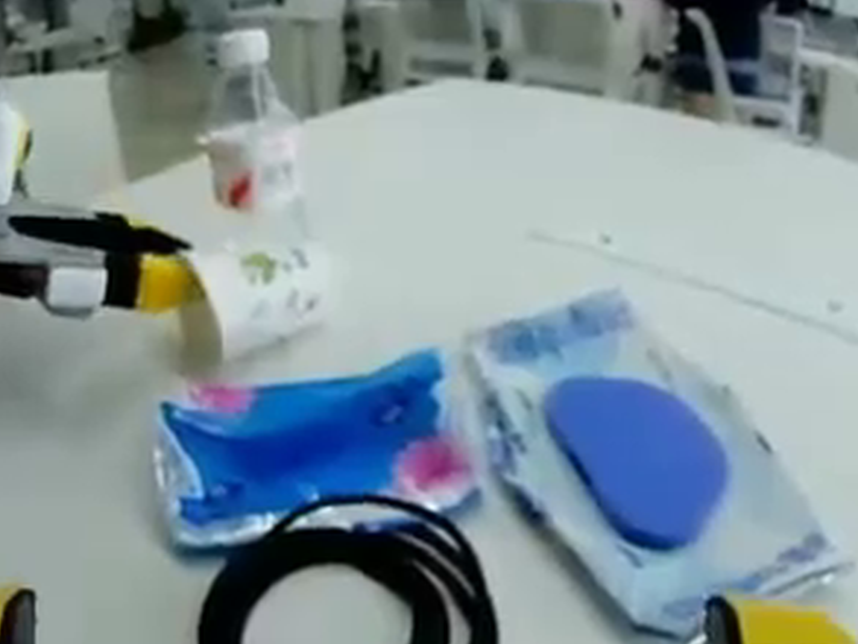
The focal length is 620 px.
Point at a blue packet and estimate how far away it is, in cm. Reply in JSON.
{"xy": [311, 443], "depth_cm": 26.6}
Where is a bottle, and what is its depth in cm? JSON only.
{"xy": [247, 168], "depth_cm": 37.8}
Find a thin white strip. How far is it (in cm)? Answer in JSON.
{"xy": [669, 276], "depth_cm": 41.5}
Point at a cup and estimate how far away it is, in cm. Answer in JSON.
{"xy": [259, 300], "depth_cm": 33.5}
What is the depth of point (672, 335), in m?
0.35
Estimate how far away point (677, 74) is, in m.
2.23
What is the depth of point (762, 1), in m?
1.86
